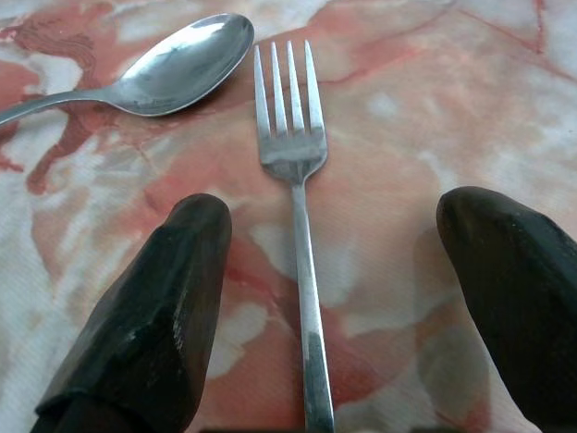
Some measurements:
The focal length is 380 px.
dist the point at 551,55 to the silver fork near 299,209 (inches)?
4.9 inches
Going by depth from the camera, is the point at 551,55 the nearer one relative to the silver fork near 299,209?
no
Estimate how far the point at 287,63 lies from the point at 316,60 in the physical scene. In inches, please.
0.5 inches
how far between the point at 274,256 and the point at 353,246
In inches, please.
0.9 inches
